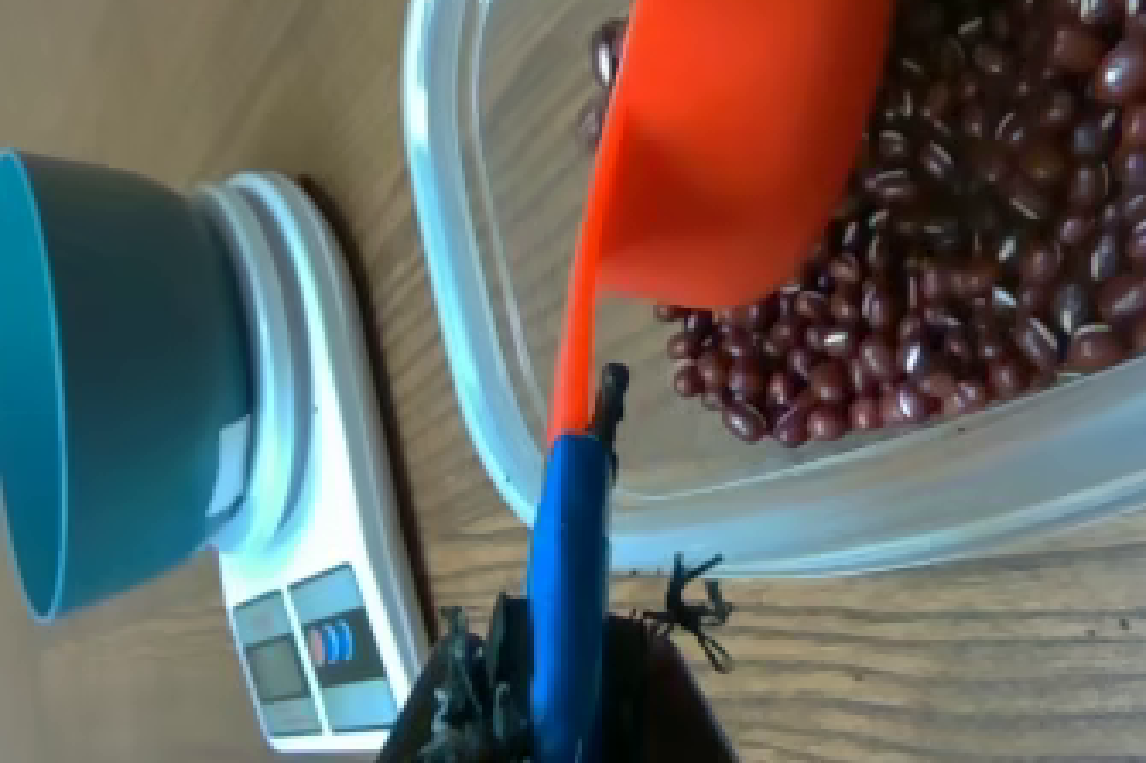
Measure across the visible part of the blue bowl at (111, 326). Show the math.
True size ≈ 14.0 cm
Edges: (91, 165), (143, 579)
Size in the image = sqrt((143 - 91)^2 + (579 - 165)^2) = 417 px
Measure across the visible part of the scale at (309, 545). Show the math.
True size ≈ 5.9 cm
Edges: (217, 480), (385, 447)
Size in the image = sqrt((385 - 217)^2 + (480 - 447)^2) = 171 px
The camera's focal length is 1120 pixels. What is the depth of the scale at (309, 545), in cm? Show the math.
Depth = focal length * true size / size in the image = 1120 * 5.9 / 171 = 38.6 cm
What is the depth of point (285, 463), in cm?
38.0
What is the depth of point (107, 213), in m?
0.36
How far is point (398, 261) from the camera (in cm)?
37.6
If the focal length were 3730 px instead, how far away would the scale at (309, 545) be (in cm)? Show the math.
Depth = focal length * true size / size in the image = 3730 * 5.9 / 171 = 128.7 cm
